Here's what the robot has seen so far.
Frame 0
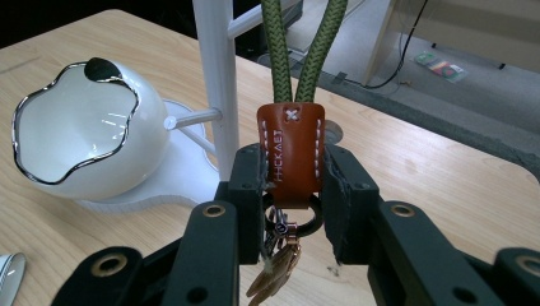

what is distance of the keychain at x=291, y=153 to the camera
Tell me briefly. 93 millimetres or so.
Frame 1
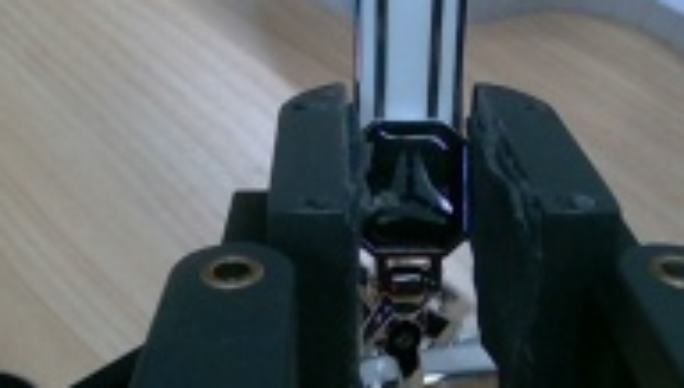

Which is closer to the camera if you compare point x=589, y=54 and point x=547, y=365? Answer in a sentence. It looks like point x=547, y=365 is nearer.
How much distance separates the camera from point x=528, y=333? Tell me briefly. About 81 millimetres from the camera.
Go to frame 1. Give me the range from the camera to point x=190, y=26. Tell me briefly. Maybe 267 millimetres.
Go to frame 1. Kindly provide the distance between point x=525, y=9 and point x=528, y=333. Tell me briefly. Approximately 195 millimetres.
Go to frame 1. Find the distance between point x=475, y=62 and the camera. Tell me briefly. 253 millimetres.
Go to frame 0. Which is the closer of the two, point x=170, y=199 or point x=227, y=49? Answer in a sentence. Point x=227, y=49 is nearer.
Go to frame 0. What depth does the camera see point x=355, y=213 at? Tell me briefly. Looks like 75 millimetres.
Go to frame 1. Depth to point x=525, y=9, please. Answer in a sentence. Its depth is about 256 millimetres.
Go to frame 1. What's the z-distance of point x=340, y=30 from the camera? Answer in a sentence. It's 262 millimetres away.
